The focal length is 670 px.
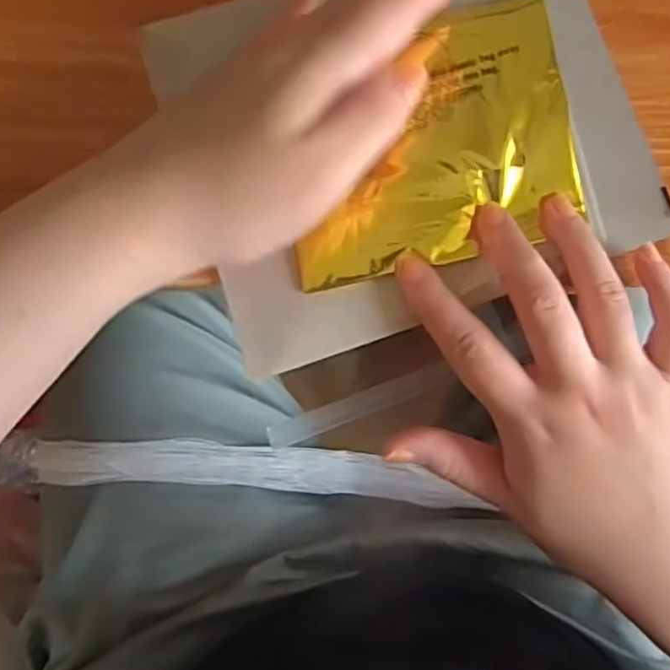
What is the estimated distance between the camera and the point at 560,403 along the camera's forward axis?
0.833 ft

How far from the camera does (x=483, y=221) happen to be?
10.81 inches

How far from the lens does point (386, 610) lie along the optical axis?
0.44m

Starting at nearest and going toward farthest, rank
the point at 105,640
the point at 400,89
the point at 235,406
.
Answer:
the point at 400,89, the point at 105,640, the point at 235,406

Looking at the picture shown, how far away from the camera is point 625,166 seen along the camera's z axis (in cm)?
27.2

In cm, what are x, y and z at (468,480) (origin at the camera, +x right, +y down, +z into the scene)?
(5.6, 5.9, 27.8)

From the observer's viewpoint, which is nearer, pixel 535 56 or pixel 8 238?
pixel 8 238

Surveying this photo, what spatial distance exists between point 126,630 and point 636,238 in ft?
1.27

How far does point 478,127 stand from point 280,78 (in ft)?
0.32

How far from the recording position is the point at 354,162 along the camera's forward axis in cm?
22.2

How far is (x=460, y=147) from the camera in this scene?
0.27m

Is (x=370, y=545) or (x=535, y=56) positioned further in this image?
(x=370, y=545)

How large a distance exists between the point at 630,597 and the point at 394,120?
0.680ft

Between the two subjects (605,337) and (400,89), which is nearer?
(400,89)

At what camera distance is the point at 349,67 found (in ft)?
0.72

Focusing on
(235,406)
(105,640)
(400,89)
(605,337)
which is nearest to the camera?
(400,89)

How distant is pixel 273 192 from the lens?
0.22m

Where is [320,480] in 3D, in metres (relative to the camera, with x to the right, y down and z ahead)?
(-0.008, 0.103, 0.504)

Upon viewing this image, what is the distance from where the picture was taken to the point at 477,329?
26.0cm

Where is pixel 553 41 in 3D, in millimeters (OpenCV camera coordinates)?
(96, -129, 273)

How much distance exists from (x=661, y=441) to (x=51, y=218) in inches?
9.35

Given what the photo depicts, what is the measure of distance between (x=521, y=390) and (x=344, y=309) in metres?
0.08

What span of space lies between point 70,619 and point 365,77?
409 mm
